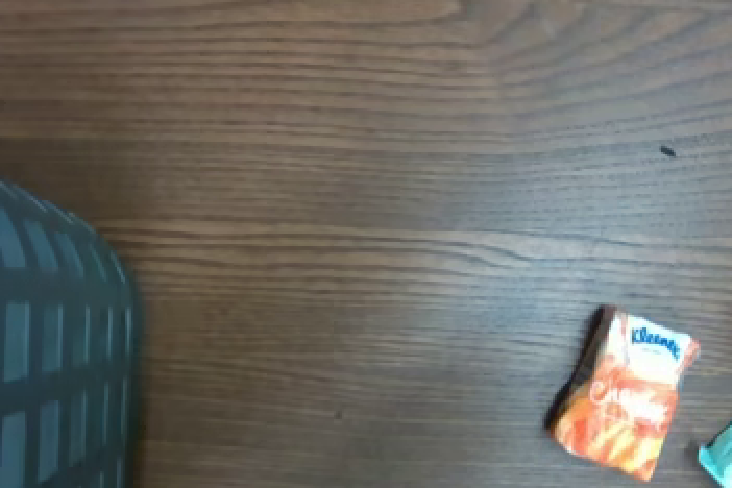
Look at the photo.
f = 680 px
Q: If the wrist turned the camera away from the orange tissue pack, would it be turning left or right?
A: Left.
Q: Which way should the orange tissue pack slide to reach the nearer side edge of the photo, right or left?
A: Right.
